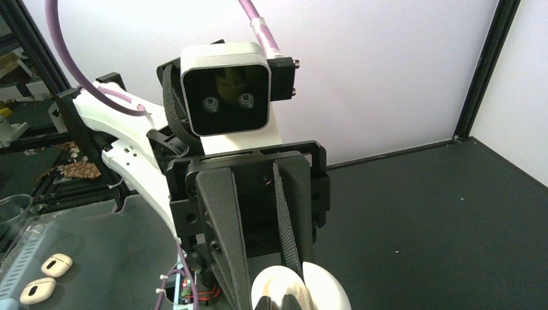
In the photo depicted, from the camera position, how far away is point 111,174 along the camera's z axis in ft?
2.247

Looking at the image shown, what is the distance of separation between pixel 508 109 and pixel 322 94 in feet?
1.571

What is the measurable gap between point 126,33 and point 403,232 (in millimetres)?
686

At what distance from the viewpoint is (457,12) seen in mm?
650

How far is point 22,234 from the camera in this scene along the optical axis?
657mm

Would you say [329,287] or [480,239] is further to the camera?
[480,239]

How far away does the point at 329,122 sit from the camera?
0.759m

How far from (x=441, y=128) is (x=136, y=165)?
0.849 meters

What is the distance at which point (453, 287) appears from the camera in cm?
48.1

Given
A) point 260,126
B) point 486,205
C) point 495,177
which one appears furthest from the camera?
point 495,177

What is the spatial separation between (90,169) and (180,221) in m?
0.839

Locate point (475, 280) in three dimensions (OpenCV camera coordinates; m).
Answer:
(0.359, 0.220, 0.486)

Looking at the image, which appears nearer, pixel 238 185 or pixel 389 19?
pixel 238 185

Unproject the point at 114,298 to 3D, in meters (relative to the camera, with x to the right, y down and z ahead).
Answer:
(-0.296, 0.271, 0.525)

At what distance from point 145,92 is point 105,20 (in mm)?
151

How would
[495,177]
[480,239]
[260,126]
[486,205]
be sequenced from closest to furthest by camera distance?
[260,126] < [480,239] < [486,205] < [495,177]

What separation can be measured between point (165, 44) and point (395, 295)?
64.2 cm

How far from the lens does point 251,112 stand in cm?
15.2

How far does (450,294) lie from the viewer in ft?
1.549

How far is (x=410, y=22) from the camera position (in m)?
0.640

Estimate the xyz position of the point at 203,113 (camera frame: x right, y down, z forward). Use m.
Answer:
(-0.034, -0.022, 0.143)

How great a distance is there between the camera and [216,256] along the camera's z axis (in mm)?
149
